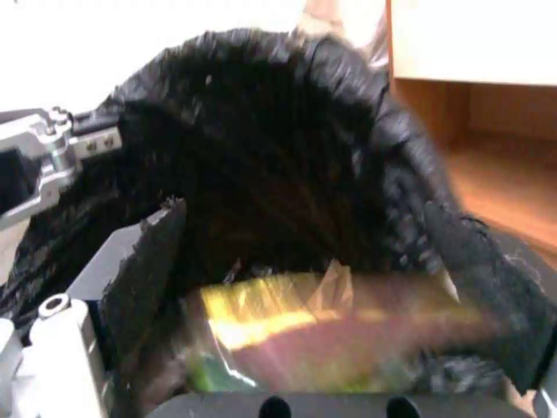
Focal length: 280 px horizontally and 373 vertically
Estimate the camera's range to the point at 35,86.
391 mm.
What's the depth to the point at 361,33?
590 mm.
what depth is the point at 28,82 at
388 mm.
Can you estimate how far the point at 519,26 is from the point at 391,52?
251 mm.
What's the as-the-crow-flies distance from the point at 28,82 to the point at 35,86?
8 mm.
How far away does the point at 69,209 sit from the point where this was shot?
223 mm.
